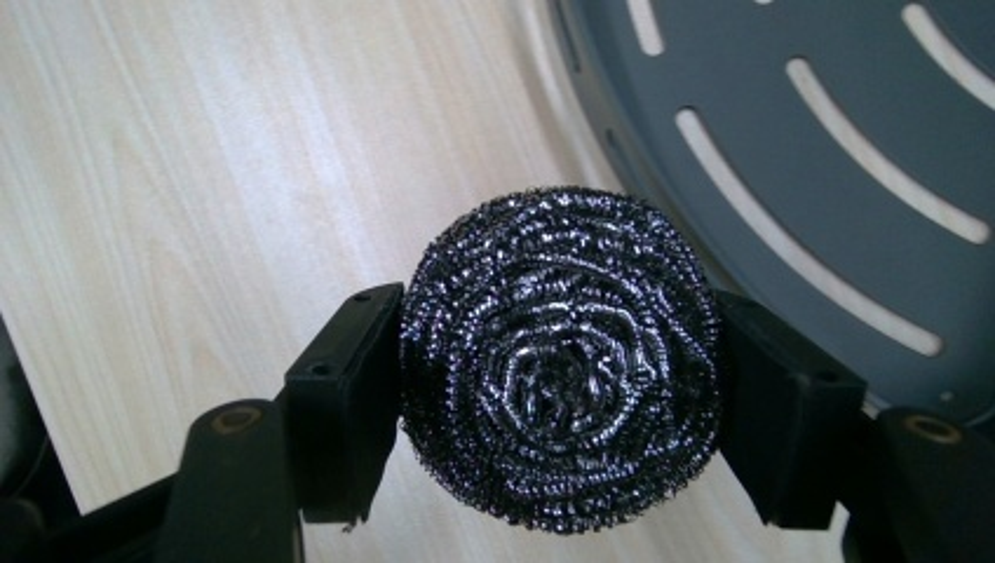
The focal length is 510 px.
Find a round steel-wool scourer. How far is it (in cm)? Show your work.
Pixel: (562, 402)
Edge pixels: (560, 188), (560, 531)
Size in pixels = 531 - 188 = 343 px
Physical size: about 4.7 cm
Distance = focal length * physical size / size in pixels = 510 * 4.7 / 343 = 7.0 cm
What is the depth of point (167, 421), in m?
0.192
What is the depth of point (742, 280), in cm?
17.2
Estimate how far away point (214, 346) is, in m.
0.190
